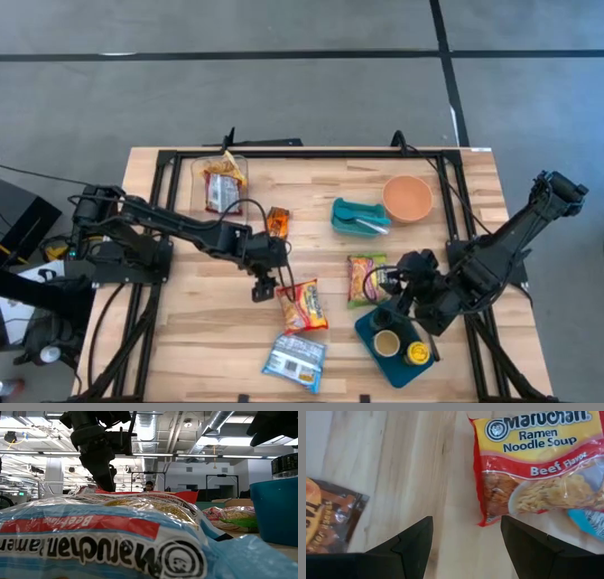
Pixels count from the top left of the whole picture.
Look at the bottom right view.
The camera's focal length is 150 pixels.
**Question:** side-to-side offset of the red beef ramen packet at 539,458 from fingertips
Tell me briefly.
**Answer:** Looks like 70 mm to the right.

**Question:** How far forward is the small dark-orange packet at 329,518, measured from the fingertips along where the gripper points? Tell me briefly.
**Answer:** Still 35 mm.

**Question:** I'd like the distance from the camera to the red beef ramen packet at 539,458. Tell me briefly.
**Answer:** 144 mm, roughly.

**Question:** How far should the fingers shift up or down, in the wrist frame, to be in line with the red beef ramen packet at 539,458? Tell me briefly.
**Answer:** Just 41 mm up.

